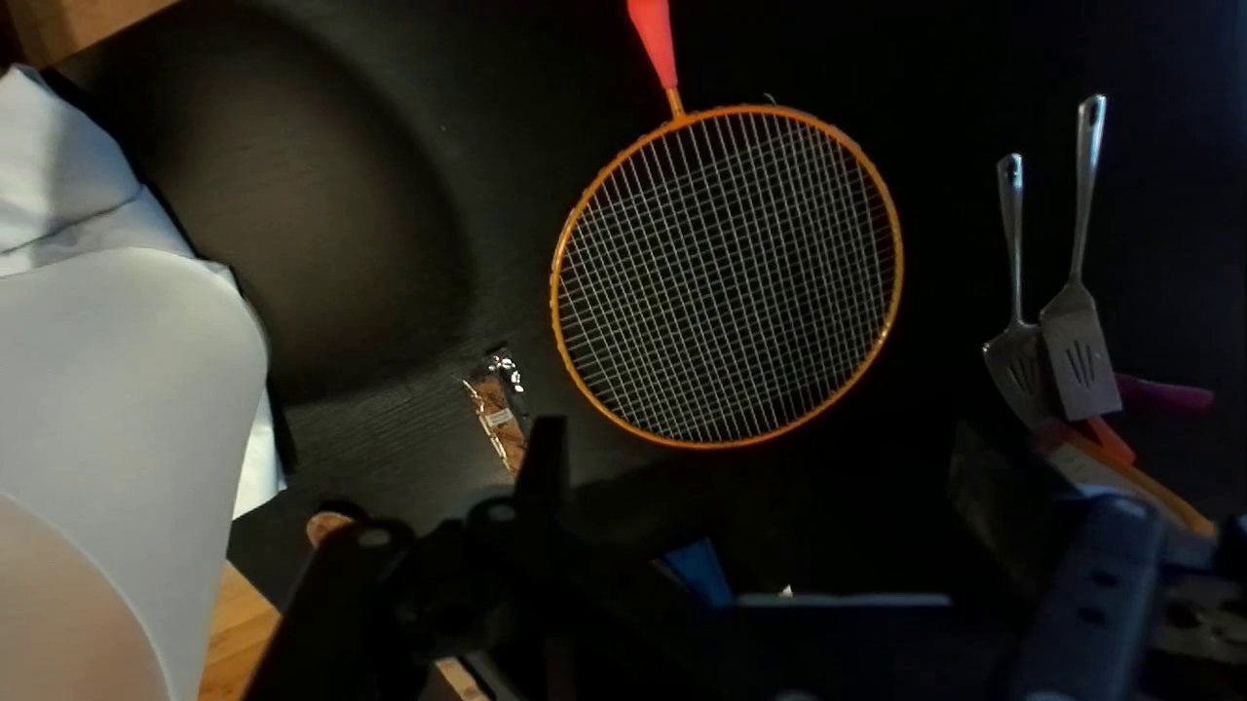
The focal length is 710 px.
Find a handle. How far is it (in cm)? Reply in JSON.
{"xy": [1093, 105], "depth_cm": 57.6}
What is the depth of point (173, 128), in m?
0.47
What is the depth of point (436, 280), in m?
0.55
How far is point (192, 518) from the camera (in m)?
0.33
